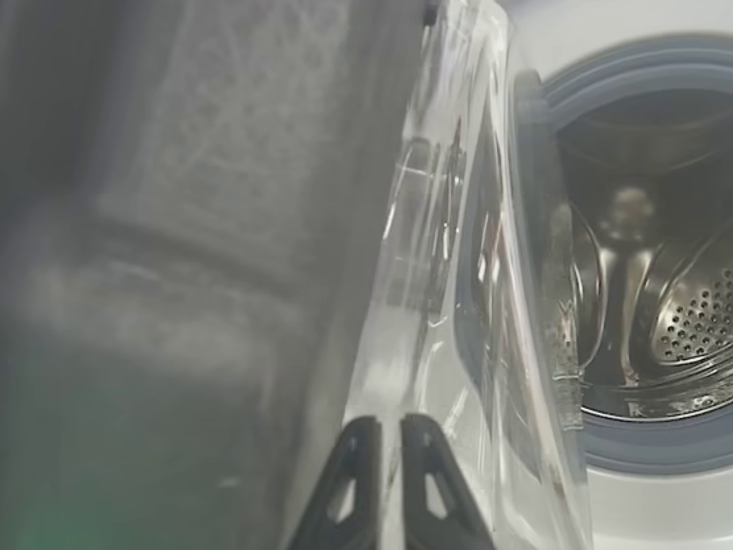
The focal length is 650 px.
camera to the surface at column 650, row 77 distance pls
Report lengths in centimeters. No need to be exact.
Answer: 45 cm
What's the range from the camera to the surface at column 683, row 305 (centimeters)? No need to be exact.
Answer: 81 cm
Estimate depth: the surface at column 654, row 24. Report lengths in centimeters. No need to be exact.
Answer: 44 cm
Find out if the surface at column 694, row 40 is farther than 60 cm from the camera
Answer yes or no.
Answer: no
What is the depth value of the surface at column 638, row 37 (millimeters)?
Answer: 450 mm
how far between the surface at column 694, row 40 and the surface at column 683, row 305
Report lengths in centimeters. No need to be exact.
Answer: 46 cm
